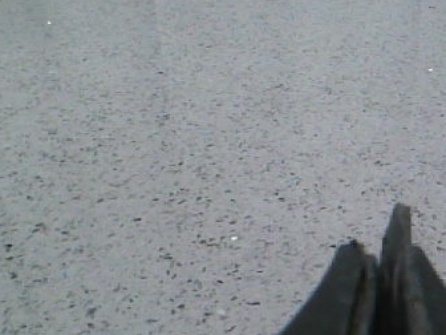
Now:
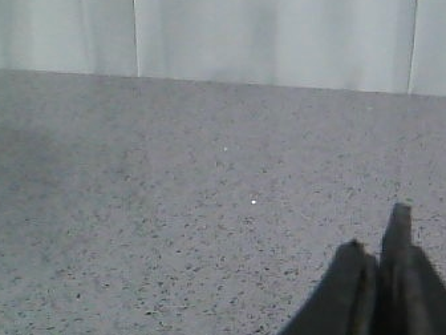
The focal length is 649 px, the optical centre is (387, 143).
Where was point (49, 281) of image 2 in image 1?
[54, 47]
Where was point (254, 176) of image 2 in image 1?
out of view
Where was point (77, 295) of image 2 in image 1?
[84, 57]
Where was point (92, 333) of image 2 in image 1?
[101, 80]
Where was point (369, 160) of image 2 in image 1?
out of view
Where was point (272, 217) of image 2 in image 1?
[288, 13]
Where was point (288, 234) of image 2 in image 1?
[306, 25]
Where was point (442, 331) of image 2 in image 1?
on the gripper
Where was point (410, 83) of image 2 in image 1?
out of view
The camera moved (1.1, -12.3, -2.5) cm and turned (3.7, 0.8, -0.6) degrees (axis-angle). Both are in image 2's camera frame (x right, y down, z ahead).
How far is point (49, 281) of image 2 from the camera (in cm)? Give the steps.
Same point in image 1: (54, 47)
Lens distortion: small
Without the rotation = (54, 47) rotated by (-3.7, -0.8, 0.6) degrees = (46, 85)
Shift in y = 85 - 281 = -196 px
Pixels from centre = 85 - 143 = -58 px
Depth = (focal length * move down - pixels from centre * move ahead) / shift = (649 * (-12.3) - (-58) * (-2.5)) / (-196) = (-7982.7 - 145) / (-196) = -8127.7 / (-196) = 41.5 cm
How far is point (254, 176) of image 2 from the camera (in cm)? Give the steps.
Same point in image 1: out of view, so can't triangulate
Estimated depth ~ 57.1 cm
